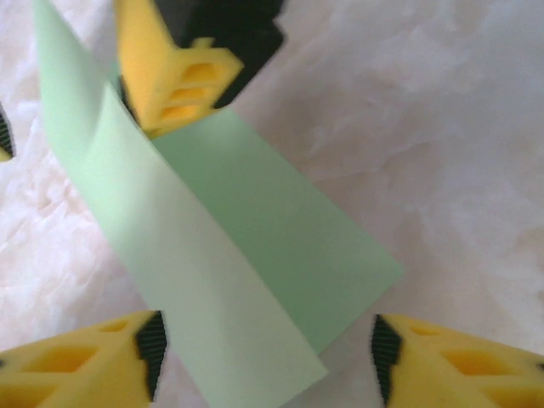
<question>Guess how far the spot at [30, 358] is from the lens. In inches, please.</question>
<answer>2.6</answer>
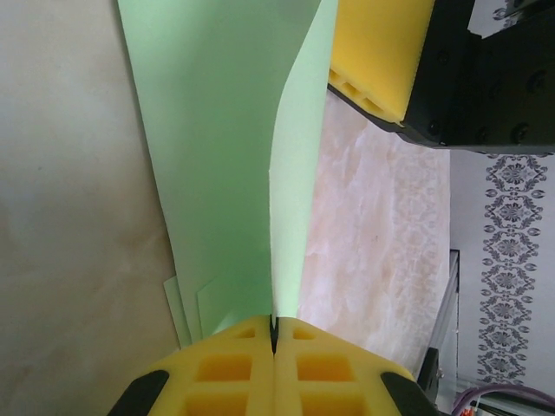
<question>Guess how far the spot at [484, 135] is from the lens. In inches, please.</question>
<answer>4.6</answer>
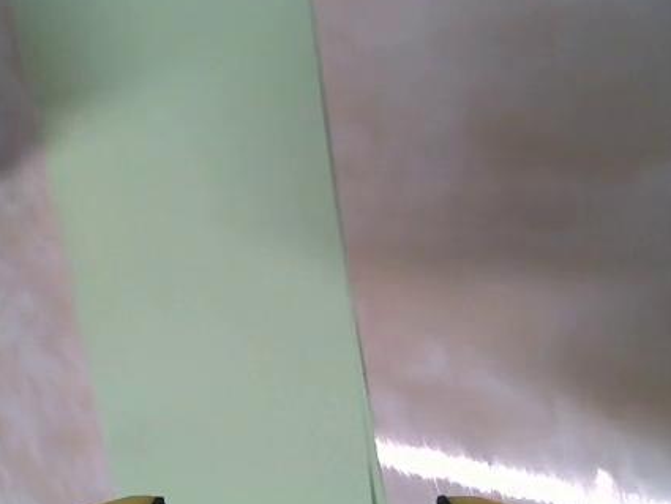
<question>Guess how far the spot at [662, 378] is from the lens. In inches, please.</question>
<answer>4.1</answer>
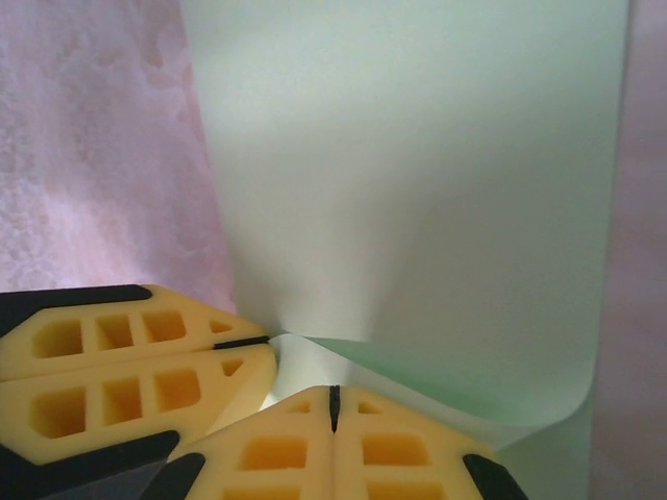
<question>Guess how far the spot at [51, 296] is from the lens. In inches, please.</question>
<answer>4.1</answer>
